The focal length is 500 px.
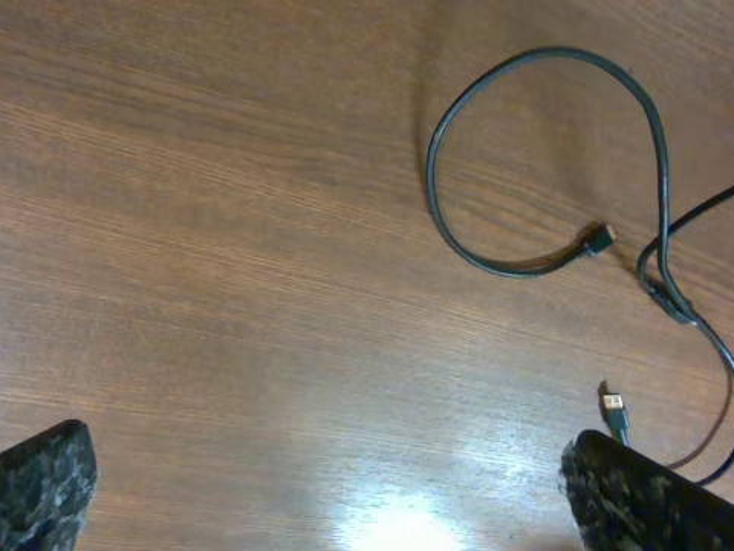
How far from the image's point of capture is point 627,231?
0.397 metres

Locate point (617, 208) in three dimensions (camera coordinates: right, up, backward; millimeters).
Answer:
(192, 51, -391)

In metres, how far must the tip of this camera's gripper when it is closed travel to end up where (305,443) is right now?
0.263

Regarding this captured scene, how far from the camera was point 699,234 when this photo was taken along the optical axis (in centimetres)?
41.9

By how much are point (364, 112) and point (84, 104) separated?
16.5 centimetres

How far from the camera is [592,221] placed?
1.264 ft

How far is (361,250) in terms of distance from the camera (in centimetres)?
33.3

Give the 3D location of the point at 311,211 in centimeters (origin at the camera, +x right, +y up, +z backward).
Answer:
(-3.6, 4.1, -31.9)

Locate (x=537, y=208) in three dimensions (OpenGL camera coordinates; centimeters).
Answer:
(12.4, 4.9, -36.9)

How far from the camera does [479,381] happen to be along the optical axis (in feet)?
1.237

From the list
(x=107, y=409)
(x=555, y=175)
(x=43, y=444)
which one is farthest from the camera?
(x=555, y=175)

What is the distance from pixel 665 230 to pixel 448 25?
235 millimetres

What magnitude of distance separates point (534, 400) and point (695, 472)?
197 millimetres

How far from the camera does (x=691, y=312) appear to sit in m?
0.424

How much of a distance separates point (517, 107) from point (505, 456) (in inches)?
10.37

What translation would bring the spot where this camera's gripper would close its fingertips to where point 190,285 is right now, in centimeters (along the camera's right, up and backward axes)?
(-10.4, 2.8, -20.8)

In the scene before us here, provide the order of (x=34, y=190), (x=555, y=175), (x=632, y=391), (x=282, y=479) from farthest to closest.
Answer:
(x=632, y=391), (x=555, y=175), (x=282, y=479), (x=34, y=190)

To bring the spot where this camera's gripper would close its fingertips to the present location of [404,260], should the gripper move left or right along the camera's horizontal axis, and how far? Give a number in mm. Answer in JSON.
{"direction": "right", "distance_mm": 31}

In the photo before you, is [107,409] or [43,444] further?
[107,409]

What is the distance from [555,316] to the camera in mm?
388

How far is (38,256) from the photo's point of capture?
275mm

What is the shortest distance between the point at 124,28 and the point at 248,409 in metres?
0.242

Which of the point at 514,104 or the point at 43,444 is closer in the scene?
the point at 43,444

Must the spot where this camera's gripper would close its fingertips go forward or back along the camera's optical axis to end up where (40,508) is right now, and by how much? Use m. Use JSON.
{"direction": "back", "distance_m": 0.020}

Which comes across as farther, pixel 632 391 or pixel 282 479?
pixel 632 391

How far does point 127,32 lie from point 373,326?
0.233 m

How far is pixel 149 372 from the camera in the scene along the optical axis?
0.995ft
